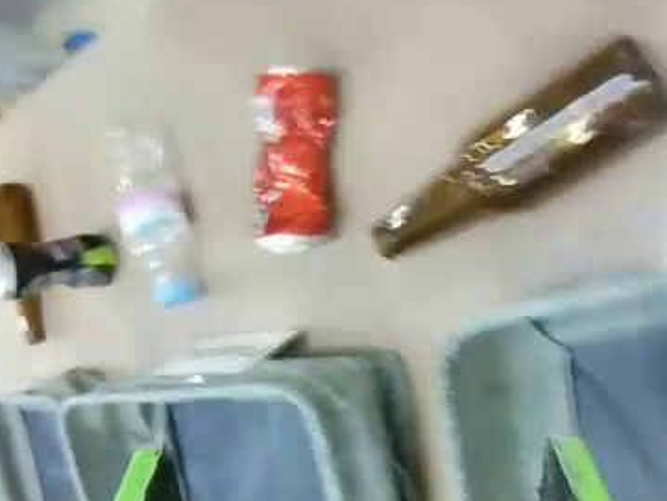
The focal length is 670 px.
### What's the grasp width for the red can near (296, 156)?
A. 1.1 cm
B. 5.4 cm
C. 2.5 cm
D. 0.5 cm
B

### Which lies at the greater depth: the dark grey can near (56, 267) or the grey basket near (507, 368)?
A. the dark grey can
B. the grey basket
A

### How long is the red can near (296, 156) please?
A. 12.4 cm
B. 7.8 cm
A

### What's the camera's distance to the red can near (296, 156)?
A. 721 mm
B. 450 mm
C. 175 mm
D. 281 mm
B

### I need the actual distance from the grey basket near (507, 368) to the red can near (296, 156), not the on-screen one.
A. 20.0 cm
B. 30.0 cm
A

